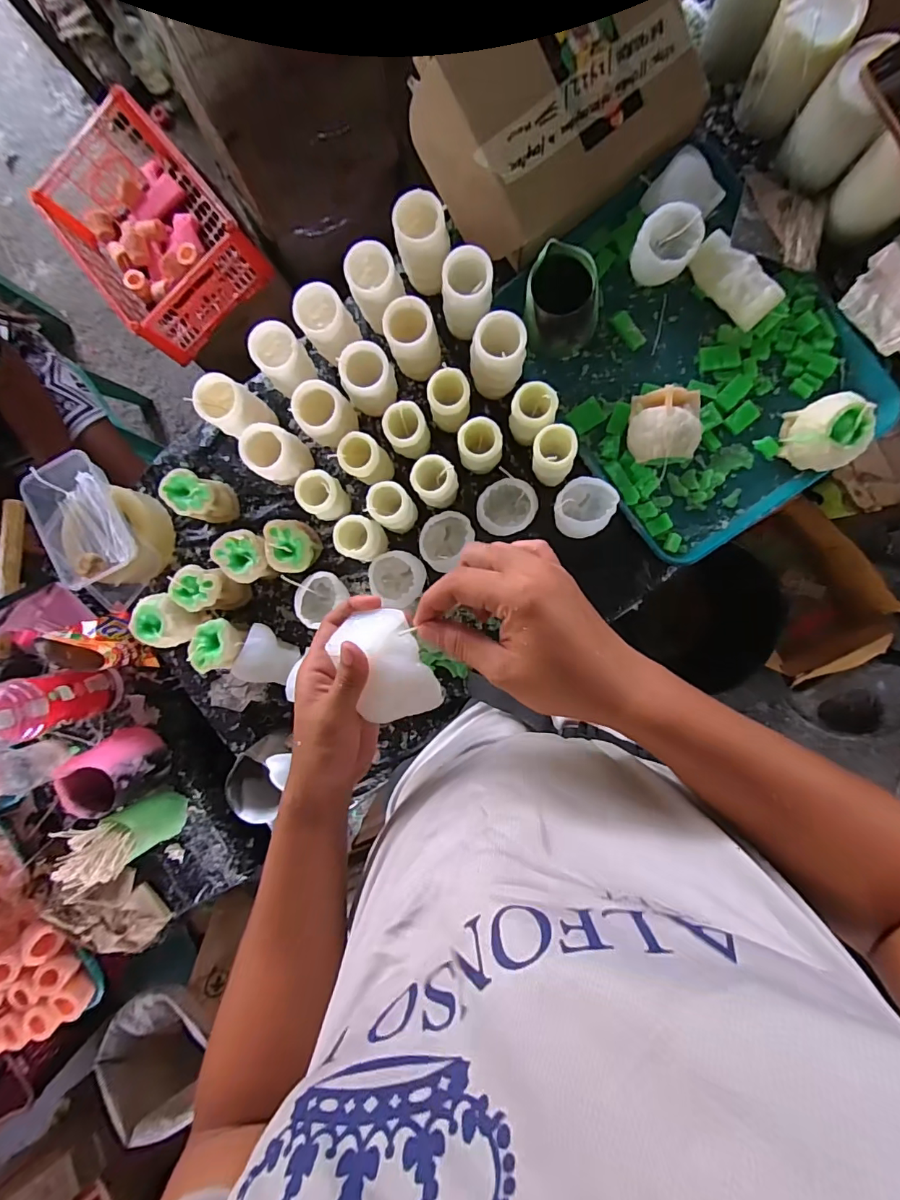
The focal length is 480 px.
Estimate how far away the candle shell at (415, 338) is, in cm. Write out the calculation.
Edge pixels: (399, 297), (427, 380)
Real span ≈ 10.7 cm
Apparent span = √((427 − 399)² + (380 − 297)²) = 88 px
Depth = focal length × real span ÷ apparent span = 480 × 10.7 ÷ 88 = 58.4 cm
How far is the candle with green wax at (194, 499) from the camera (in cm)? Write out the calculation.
Edge pixels: (159, 484), (240, 514)
Real span ≈ 12.0 cm
Apparent span = √((240 − 159)² + (514 − 484)²) = 86 px
Depth = focal length × real span ÷ apparent span = 480 × 12.0 ÷ 86 = 67.0 cm
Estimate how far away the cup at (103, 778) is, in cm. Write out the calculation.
Edge pixels: (59, 802), (163, 740)
Real span ≈ 16.9 cm
Apparent span = √((163 − 59)² + (802 − 740)²) = 121 px
Depth = focal length × real span ÷ apparent span = 480 × 16.9 ÷ 121 = 67.0 cm
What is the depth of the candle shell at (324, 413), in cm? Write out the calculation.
Edge pixels: (300, 385), (343, 437)
Real span ≈ 8.8 cm
Apparent span = √((343 − 300)² + (437 − 385)²) = 67 px
Depth = focal length × real span ÷ apparent span = 480 × 8.8 ÷ 67 = 63.0 cm
